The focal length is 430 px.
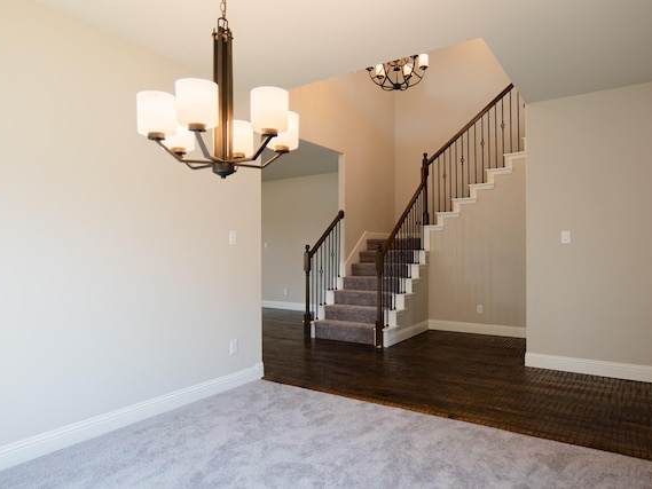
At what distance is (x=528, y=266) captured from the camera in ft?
13.2

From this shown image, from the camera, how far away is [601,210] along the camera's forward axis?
3.69 m

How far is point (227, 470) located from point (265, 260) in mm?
6122

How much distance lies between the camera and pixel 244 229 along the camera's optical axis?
372 centimetres

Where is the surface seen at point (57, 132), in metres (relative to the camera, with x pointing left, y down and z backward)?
(1.56, -0.65, -2.53)

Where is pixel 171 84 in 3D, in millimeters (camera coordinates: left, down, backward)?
(1141, -1185, -3190)

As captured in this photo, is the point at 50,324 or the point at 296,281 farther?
the point at 296,281

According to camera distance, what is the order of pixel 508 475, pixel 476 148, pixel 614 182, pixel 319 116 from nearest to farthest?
pixel 508 475 → pixel 614 182 → pixel 319 116 → pixel 476 148

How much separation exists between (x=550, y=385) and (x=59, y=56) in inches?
164

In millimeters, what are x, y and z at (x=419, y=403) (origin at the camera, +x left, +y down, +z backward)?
(-678, 1148, -3058)

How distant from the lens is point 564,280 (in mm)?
3847

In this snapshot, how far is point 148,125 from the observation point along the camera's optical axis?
167 centimetres

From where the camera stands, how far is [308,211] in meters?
7.73

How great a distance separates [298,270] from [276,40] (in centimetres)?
528

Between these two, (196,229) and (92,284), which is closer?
(92,284)

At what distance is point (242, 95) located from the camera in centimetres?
370

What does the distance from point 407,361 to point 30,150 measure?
3.52 meters

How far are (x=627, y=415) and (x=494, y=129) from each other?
4907 millimetres

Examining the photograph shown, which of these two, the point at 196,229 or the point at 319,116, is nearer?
the point at 196,229

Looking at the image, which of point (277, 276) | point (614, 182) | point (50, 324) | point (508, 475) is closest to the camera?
point (508, 475)

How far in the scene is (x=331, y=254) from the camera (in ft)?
21.5

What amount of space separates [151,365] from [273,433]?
39.9 inches

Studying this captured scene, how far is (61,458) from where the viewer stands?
237 cm
